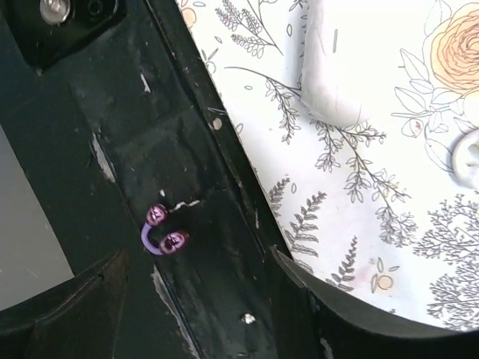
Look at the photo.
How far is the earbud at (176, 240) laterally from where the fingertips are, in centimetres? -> left 1.2
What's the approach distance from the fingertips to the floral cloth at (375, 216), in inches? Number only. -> 1.2
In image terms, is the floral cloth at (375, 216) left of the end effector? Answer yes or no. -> No.
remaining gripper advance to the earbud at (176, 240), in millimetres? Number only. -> 35
